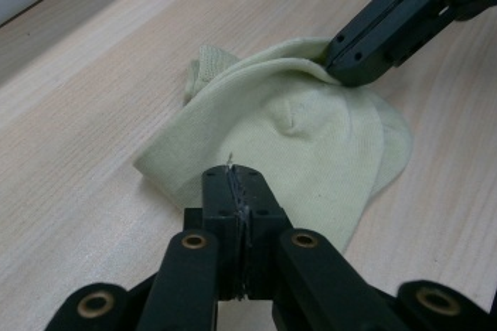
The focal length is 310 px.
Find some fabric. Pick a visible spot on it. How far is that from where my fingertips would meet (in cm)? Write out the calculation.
Where the fingertips would meet: at (231, 190), depth ≈ 11.4 cm
Fabric: at (310, 130), depth ≈ 12.3 cm
Forward = object depth − fingertip depth = 12.3 − 11.4 = 0.9 cm
Right of the fingertips ≈ 3.3 cm
Down from the fingertips ≈ -2.3 cm
Straight-line distance = √(forward² + right² + down²) = √(0.9² + 3.3² + (-2.3)²) = 4.1 cm
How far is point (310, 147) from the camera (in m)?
0.122
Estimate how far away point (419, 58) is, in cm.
16.6
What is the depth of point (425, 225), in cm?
12.3
